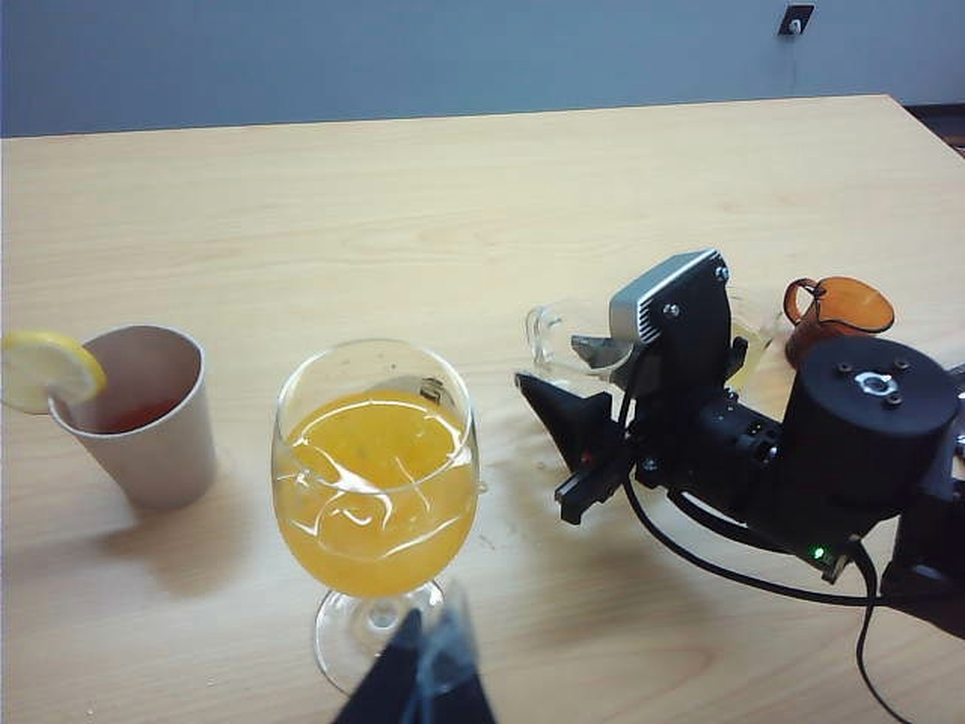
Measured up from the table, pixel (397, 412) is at 170 mm.
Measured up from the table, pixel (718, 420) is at 115 mm.
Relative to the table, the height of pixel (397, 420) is 170 mm.
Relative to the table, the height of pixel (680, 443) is 100 mm.
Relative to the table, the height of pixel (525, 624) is 0 mm.
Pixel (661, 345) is 149 mm above the table.
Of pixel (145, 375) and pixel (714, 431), pixel (145, 375) is lower.
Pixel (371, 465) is 170 mm above the table.
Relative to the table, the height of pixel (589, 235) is 0 mm.
